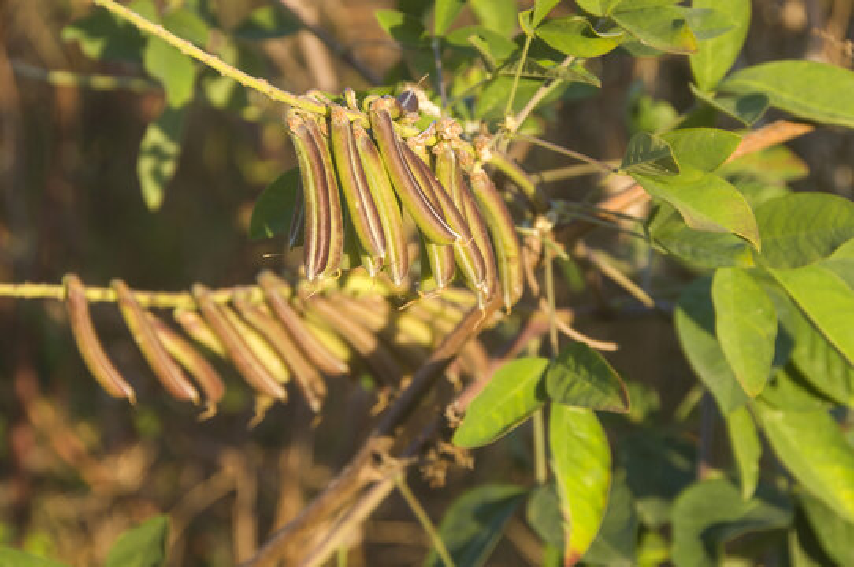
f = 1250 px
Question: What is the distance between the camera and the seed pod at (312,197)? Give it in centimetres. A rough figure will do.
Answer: 28cm

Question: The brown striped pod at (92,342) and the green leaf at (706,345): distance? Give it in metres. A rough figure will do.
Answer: 0.17m

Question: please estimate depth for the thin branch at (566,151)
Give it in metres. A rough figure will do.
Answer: 0.31m

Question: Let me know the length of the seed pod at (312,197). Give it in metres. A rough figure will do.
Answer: 0.04m

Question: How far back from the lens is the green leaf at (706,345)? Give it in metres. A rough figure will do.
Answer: 0.35m

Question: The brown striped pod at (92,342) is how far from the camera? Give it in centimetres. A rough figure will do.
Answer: 35cm

